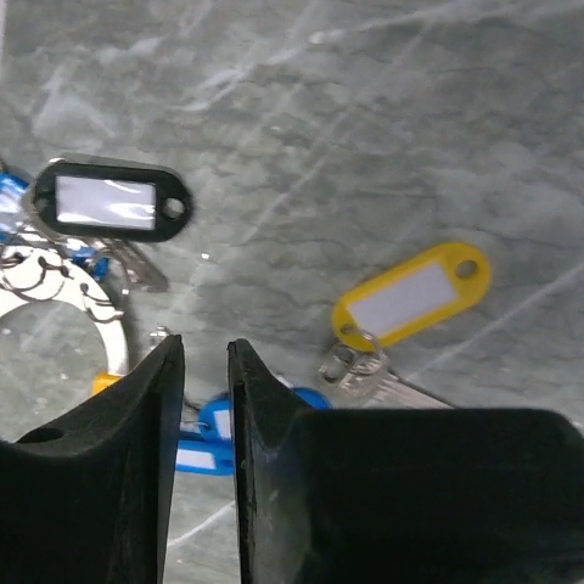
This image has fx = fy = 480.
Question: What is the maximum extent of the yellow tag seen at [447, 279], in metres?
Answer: It's about 0.049 metres long.

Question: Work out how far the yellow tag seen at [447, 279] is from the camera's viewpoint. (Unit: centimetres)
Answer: Roughly 14.2 centimetres.

